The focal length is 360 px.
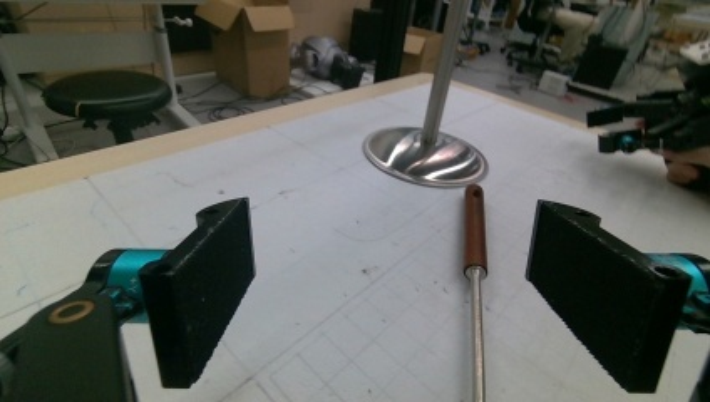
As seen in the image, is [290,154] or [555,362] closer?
[555,362]

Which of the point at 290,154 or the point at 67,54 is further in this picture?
the point at 67,54

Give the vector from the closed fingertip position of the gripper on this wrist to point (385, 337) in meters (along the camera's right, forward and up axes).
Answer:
(0.009, 0.111, -0.077)

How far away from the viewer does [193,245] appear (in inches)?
2.92

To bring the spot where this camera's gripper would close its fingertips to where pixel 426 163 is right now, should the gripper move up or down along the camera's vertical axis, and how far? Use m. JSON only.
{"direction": "up", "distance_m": 0.049}

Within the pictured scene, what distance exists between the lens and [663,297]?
0.06 metres

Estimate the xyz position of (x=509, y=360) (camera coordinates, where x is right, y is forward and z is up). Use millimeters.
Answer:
(94, 220, -97)

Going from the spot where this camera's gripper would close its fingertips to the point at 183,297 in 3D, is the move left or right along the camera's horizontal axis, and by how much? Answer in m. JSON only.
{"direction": "left", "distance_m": 0.042}

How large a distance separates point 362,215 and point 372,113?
24.9 cm

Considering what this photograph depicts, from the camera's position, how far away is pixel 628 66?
3.14 meters

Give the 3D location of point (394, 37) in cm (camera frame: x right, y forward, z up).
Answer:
(14.7, 135.9, 61.3)

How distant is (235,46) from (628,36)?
3217 millimetres

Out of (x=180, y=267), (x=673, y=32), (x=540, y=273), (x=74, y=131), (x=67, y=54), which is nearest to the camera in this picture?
(x=180, y=267)

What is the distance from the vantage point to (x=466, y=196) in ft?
1.13

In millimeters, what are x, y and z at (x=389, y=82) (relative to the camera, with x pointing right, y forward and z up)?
(68, 727, 237)

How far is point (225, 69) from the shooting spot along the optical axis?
230.7 centimetres

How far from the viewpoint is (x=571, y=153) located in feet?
1.62

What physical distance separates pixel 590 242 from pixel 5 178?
45.9cm

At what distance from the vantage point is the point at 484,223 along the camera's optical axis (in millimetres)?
312

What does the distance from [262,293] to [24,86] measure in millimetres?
1852

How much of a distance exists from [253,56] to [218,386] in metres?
2.15

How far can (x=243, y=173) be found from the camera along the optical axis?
14.15 inches

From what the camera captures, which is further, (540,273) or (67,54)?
(67,54)

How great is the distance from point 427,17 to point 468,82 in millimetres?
655

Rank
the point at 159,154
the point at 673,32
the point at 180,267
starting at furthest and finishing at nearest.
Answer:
the point at 673,32 → the point at 159,154 → the point at 180,267

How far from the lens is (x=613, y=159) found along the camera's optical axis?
49.0 centimetres

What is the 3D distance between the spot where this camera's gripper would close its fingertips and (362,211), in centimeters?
21.5
